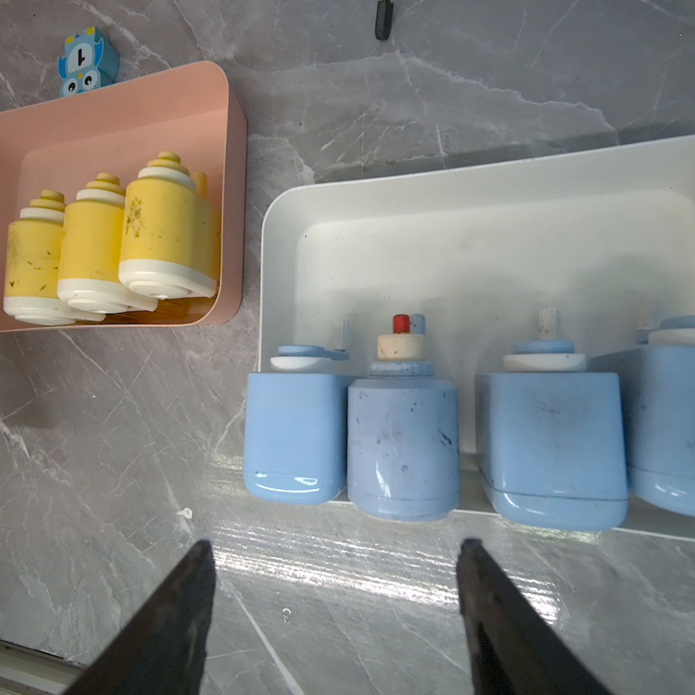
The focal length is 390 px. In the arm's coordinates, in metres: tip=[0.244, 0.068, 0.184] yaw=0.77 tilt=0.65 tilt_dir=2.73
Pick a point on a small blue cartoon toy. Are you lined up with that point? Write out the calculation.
Small blue cartoon toy: at (88, 66)
Spot straight below the gripper: (390, 485)
Offset right in the image ~ -0.282 m
Offset up in the image ~ 0.312 m
Image right, in the arm's axes = (cos(yaw), sin(yaw)) = (cos(0.77), sin(0.77)) = (0.718, 0.696)
Image up, in the arm's axes = (-sin(yaw), cos(yaw)) = (-0.696, 0.718)
Move = offset right * image right + offset up * image up = -0.282 * (0.718, 0.696) + 0.312 * (-0.696, 0.718) = (-0.420, 0.028) m
Goal = tip + move = (0.244, 0.068) + (-0.420, 0.028) = (-0.176, 0.096) m
Distance to move = sqrt((-0.420)**2 + 0.028**2) = 0.421 m
Lined up (within 0.02 m)? 0.421 >= 0.02, so no
